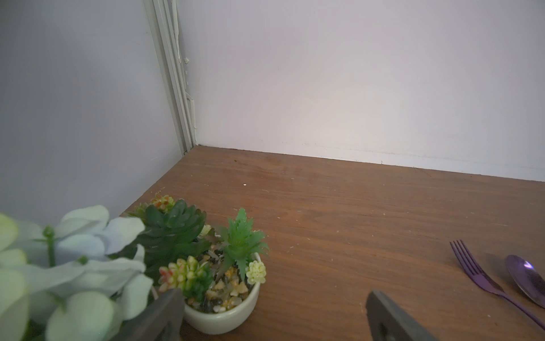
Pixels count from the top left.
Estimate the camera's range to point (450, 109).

~41.3 cm

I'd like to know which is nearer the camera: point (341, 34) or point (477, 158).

point (341, 34)

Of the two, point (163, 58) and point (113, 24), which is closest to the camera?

point (113, 24)

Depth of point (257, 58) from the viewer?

~43.1 cm

